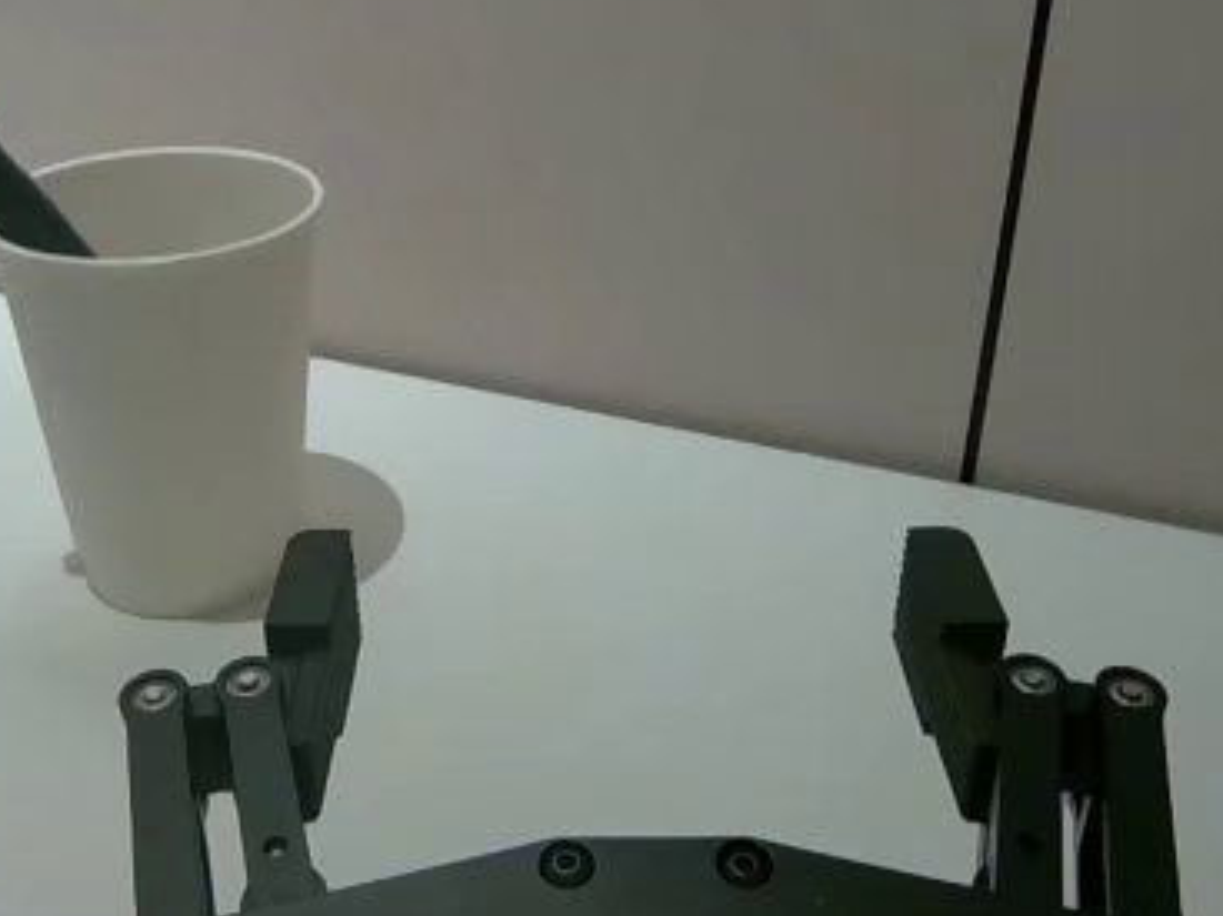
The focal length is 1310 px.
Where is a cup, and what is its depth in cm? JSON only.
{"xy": [164, 344], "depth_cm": 31.6}
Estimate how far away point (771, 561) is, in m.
0.395
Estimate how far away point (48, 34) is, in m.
0.509
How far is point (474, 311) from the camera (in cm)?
48.8
